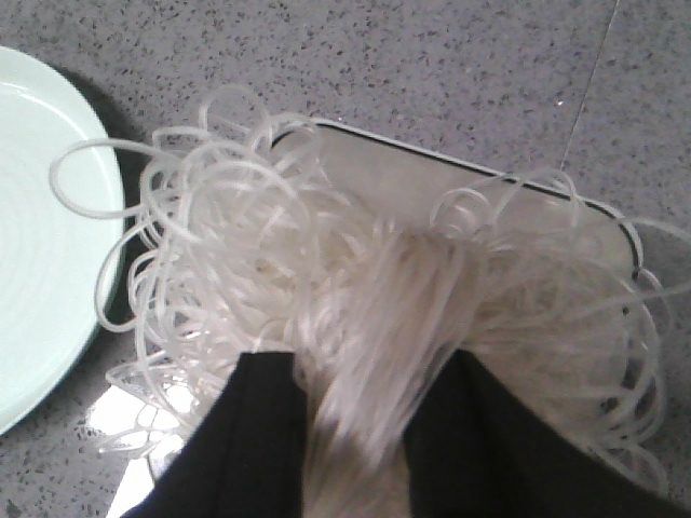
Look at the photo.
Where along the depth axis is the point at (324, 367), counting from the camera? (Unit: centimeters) 10.5
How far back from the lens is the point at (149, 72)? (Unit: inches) 9.8
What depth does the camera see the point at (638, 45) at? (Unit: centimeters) 23.6
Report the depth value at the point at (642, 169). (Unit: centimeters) 22.1
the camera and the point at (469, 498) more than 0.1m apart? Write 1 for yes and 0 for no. 0
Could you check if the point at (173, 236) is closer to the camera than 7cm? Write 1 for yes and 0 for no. 0
